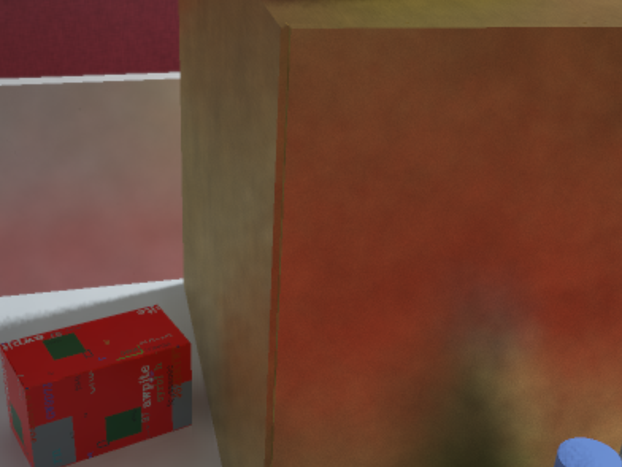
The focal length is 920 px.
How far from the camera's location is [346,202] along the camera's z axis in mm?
413

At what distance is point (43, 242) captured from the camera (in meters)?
0.979

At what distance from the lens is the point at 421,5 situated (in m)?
0.421

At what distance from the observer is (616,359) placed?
1.618 feet

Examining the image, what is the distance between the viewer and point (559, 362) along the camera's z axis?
0.485 m

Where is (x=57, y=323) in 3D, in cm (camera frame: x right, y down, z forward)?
(-22.7, 8.1, 82.7)

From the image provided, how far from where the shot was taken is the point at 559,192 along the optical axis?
0.436 m

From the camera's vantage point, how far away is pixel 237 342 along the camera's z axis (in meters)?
0.551

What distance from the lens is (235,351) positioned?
560mm

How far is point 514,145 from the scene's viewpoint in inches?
16.49
